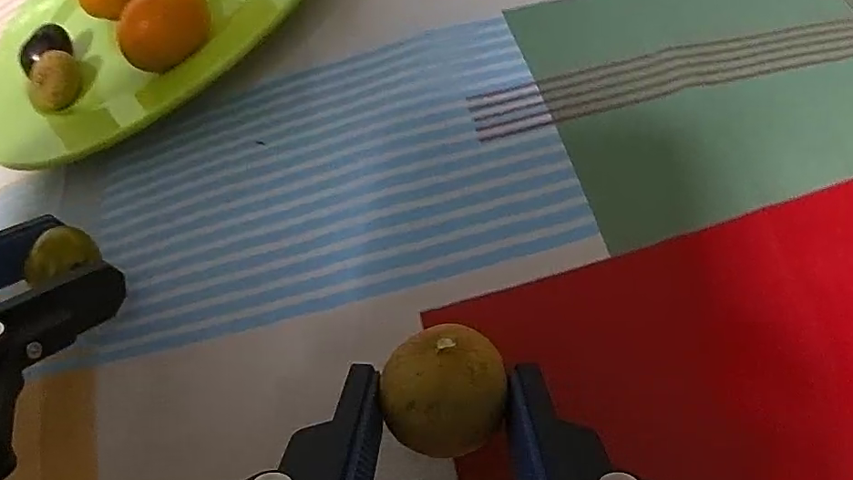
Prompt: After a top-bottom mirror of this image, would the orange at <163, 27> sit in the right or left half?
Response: Left.

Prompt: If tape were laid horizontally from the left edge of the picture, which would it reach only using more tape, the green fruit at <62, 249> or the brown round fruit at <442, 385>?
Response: The brown round fruit.

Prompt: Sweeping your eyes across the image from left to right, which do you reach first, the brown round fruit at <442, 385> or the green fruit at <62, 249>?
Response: The green fruit.

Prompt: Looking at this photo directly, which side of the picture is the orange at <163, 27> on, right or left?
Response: Left.

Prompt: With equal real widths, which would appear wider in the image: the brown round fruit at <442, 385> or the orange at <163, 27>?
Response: The brown round fruit.

